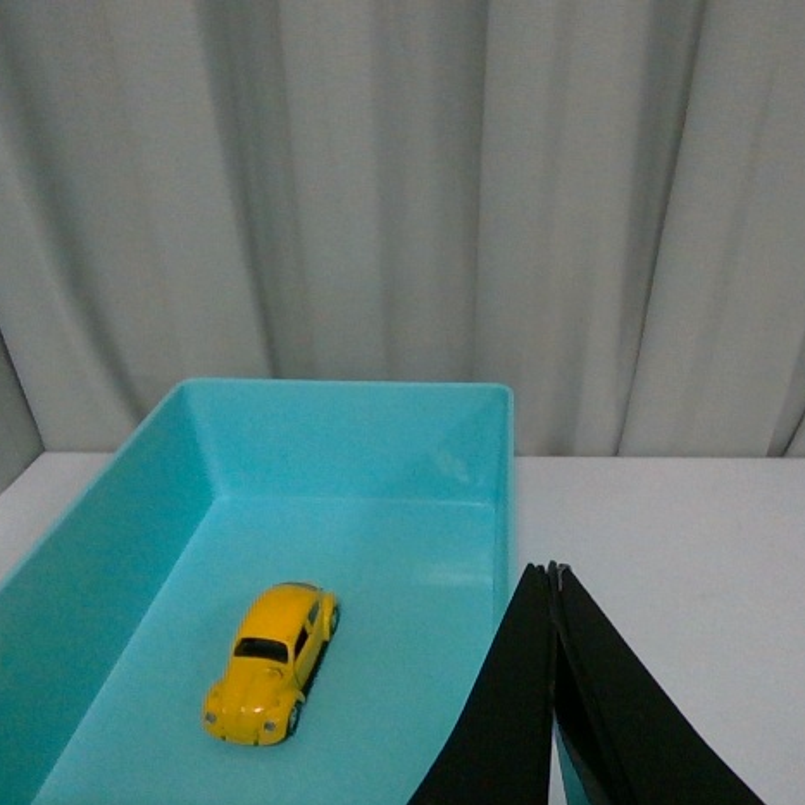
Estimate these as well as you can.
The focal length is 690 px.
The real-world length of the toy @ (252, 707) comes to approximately 9.1 centimeters.
